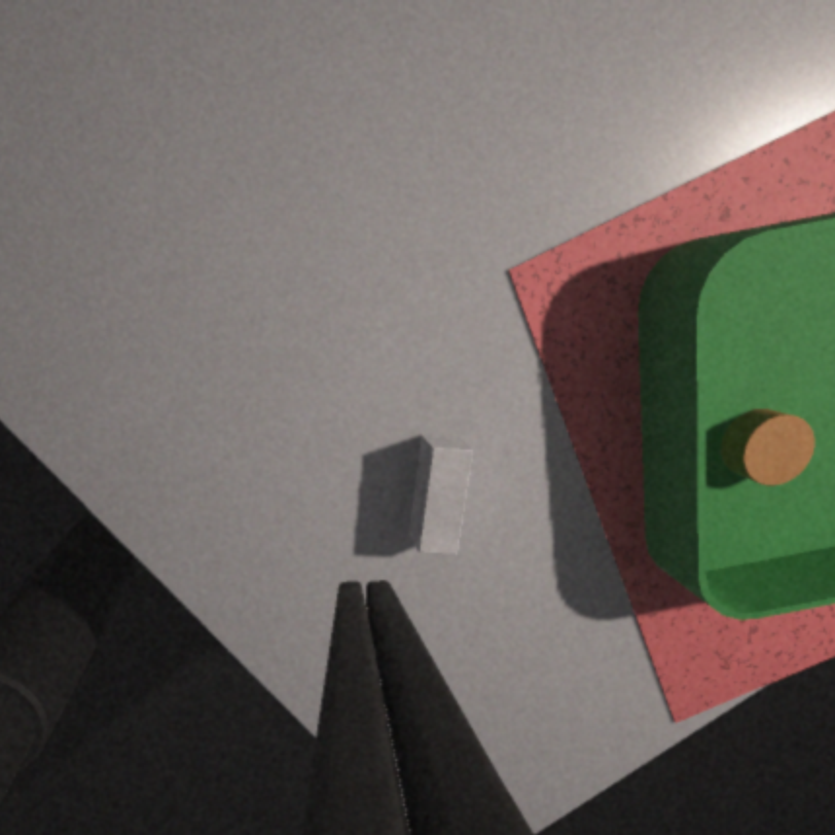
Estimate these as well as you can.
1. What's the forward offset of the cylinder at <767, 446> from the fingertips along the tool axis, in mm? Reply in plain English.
The forward offset of the cylinder at <767, 446> from the gripper's fingertips along the gripper's axis is 278 mm.
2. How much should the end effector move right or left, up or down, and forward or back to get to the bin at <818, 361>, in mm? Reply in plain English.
Measured from the fingertips in the gripper frame, the bin at <818, 361> lies 333 mm to the right, 18 mm up and 301 mm forward.
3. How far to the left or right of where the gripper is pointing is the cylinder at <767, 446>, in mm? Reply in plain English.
The left/right displacement of the cylinder at <767, 446> relative to the tool tip is 291 mm to the right.
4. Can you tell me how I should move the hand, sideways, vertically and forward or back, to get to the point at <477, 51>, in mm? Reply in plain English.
The three-part move needed to put the fingertips on the point at <477, 51> is 89 mm to the right, 196 mm up and 294 mm forward.
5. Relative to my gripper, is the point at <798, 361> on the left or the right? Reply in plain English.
Relative to the gripper, the point at <798, 361> is on the right.
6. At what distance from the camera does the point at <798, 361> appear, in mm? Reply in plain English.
Measured from the camera, the point at <798, 361> is 421 mm away.
